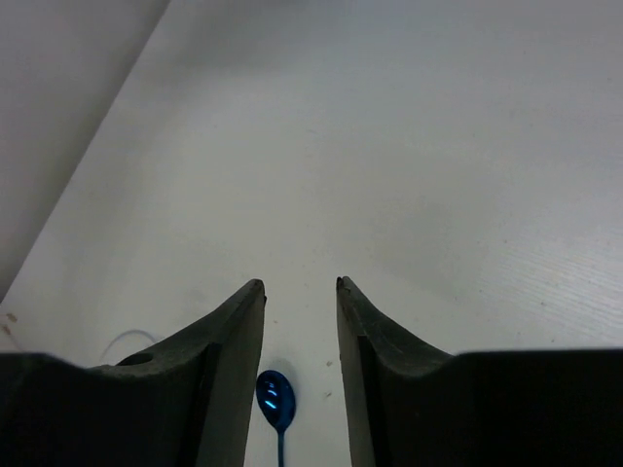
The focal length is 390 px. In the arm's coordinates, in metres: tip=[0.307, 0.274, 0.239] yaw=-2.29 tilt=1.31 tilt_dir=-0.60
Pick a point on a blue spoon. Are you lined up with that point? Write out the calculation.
Blue spoon: pixel (274, 389)
Where the gripper would land, going straight down: (410, 348)
Error right in the picture ≈ -0.120 m
Error up in the picture ≈ -0.031 m
Picture right, in the arm's axes = (cos(yaw), sin(yaw)) = (cos(-2.29), sin(-2.29)) = (-0.659, -0.752)
Picture up, in the arm's axes = (-sin(yaw), cos(yaw)) = (0.752, -0.659)
Move = error right × picture right + error up × picture up = -0.120 × (-0.659, -0.752) + (-0.031) × (0.752, -0.659) = (0.056, 0.111) m
Target = tip + move = (0.307, 0.274) + (0.056, 0.111) = (0.363, 0.385) m
Length of the move = √(0.056² + 0.111²) = 0.124 m
Lined up (within 0.02 m)? 0.124 ≥ 0.02, so no
